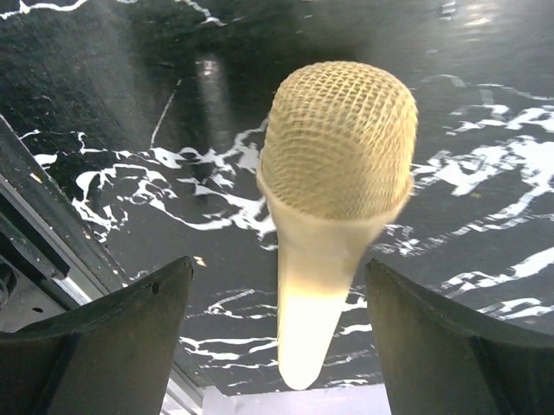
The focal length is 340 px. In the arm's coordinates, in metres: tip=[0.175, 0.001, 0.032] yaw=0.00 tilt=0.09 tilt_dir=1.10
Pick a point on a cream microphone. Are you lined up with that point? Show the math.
Cream microphone: pixel (334, 174)
Going straight down, the gripper lands at: (272, 219)
Error right in the image: about 0.016 m
Error up in the image: about 0.059 m
Image right, in the arm's axes = (cos(yaw), sin(yaw)) = (cos(0.00), sin(0.00)) = (1.000, 0.000)
Image up, in the arm's axes = (-sin(yaw), cos(yaw)) = (0.000, 1.000)
Move = error right * image right + error up * image up = 0.016 * (1.000, 0.000) + 0.059 * (0.000, 1.000) = (0.016, 0.059) m
New position = tip + move = (0.175, 0.001) + (0.016, 0.059) = (0.191, 0.060) m
Distance to move = sqrt(0.016^2 + 0.059^2) = 0.061 m
Lined up (within 0.02 m)? 0.061 >= 0.02, so no
